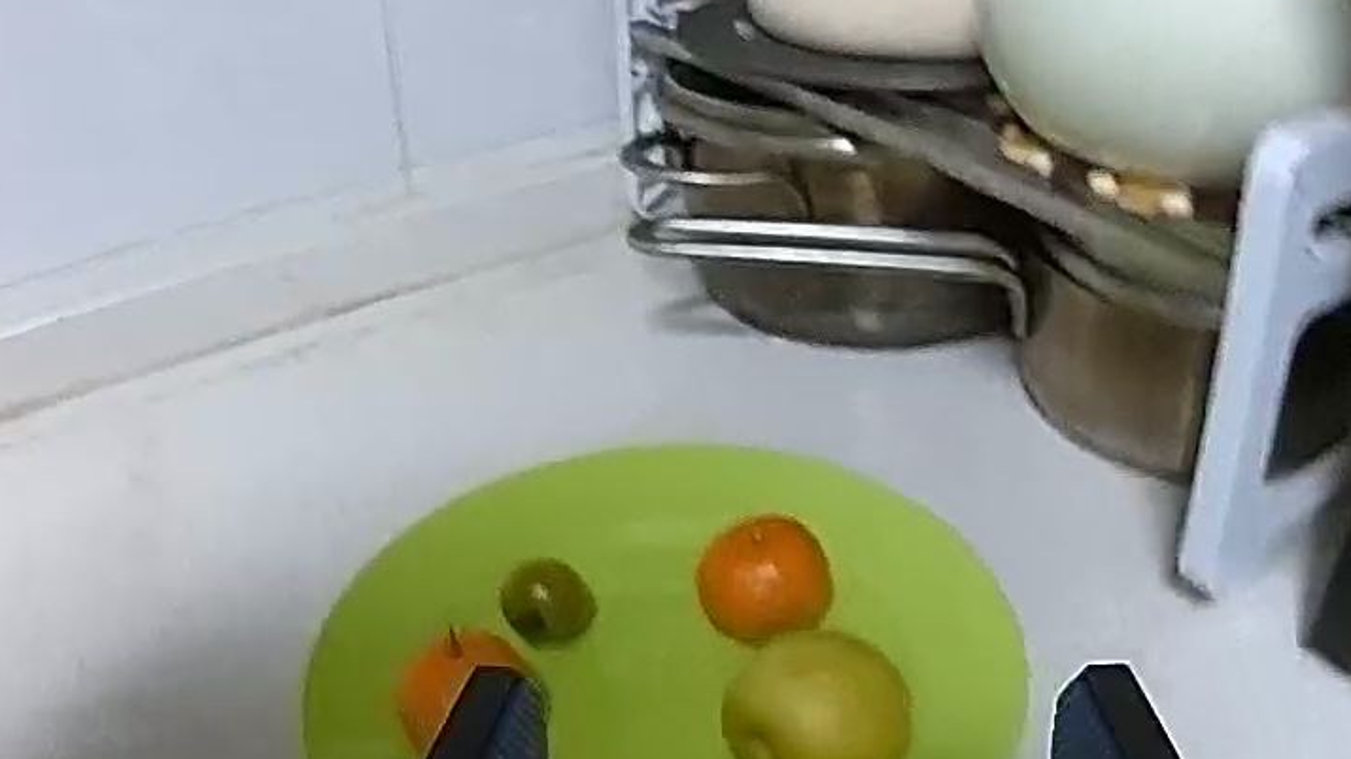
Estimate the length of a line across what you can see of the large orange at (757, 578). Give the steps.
Real span ~ 4.1 cm
Edge pixels: (700, 596), (825, 559)
Span in the image = sqrt((825 - 700)**2 + (596 - 559)**2) = 130 px
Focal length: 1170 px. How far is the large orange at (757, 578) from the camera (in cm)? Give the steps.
Distance = focal length * real span / span in the image = 1170 * 4.1 / 130 = 36.9 cm
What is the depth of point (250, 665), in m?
0.359
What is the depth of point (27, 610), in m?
0.375
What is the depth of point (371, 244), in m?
0.579
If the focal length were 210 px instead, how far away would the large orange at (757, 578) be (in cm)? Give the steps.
Distance = focal length * real span / span in the image = 210 * 4.1 / 130 = 6.6 cm
